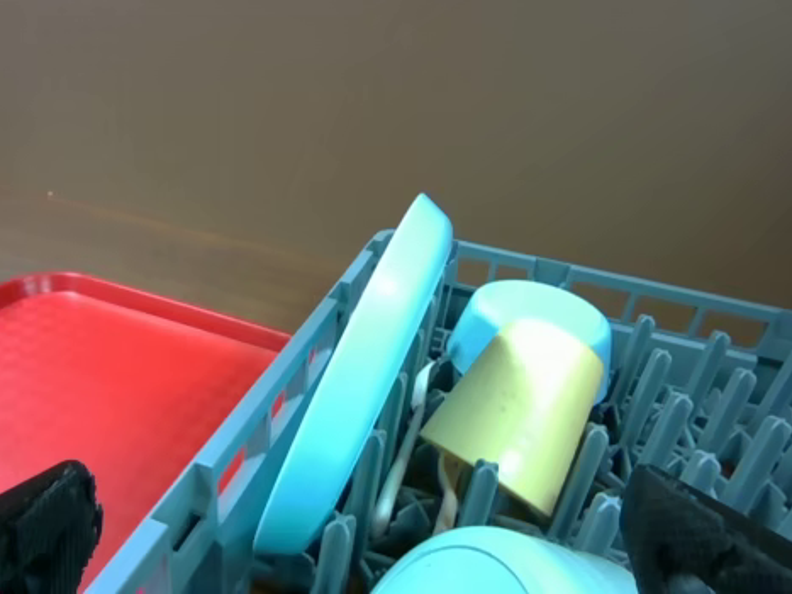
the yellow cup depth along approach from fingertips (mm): 139
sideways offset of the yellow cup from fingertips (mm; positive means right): +70
